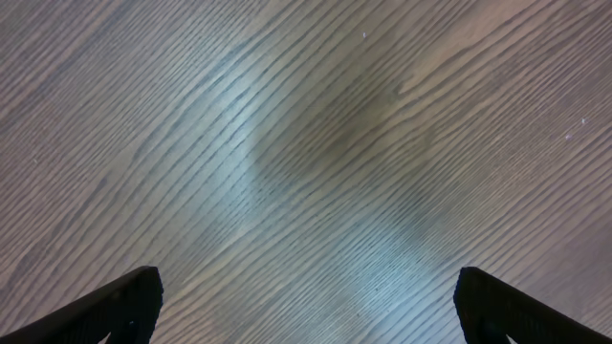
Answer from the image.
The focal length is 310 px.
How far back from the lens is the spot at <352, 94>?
Around 27.1 cm.
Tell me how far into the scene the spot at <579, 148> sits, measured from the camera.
Close to 29.2 cm.
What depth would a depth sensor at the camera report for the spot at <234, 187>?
Somewhere near 28.2 cm.
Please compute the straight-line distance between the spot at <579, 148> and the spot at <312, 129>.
roughly 25.5 cm
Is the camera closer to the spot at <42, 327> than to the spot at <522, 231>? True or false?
True.
